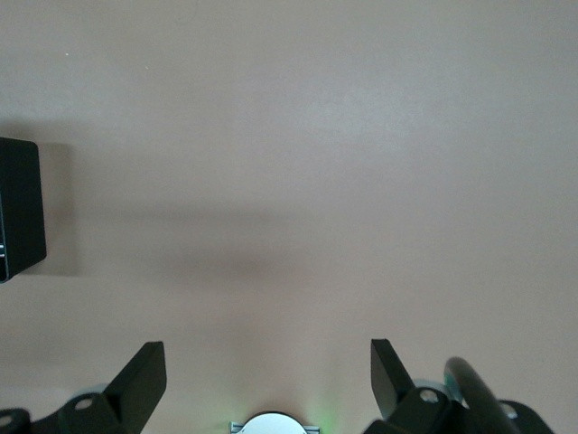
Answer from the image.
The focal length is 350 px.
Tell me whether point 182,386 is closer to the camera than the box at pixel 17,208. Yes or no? no
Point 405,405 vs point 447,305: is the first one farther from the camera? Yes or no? no
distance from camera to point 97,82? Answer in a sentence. The range from the camera to point 97,82 is 61.5 centimetres.
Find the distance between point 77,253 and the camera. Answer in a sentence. Point 77,253 has a depth from the camera of 67.8 centimetres.
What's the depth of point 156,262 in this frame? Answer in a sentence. The photo places point 156,262 at a depth of 67.5 centimetres.
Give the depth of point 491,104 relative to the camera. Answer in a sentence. The camera sees point 491,104 at a depth of 59.7 centimetres.
